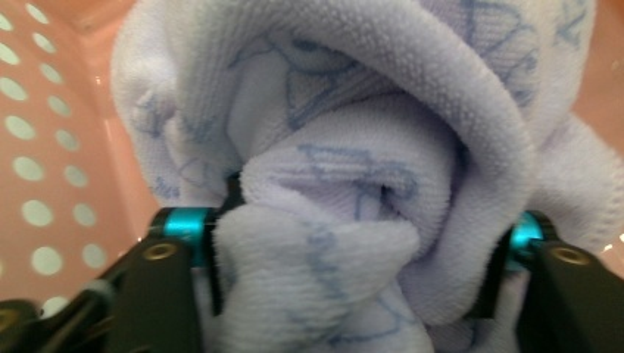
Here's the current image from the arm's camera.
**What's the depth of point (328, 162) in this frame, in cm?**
6.5 centimetres

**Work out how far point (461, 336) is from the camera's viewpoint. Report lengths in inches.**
3.3 inches

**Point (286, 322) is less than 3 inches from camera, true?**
yes

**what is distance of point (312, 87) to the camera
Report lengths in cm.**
6.8 centimetres

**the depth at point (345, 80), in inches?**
2.6 inches

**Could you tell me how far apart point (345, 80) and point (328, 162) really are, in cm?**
1.8 centimetres

